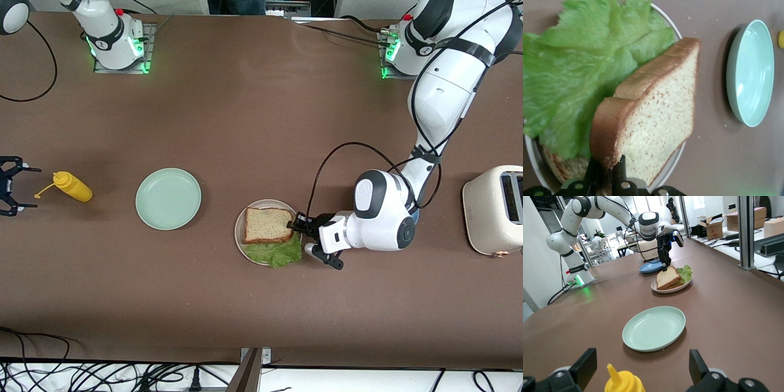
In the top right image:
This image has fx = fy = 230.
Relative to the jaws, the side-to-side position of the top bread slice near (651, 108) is 0.032 m to the right.
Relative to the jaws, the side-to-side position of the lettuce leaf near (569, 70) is 0.023 m to the left.
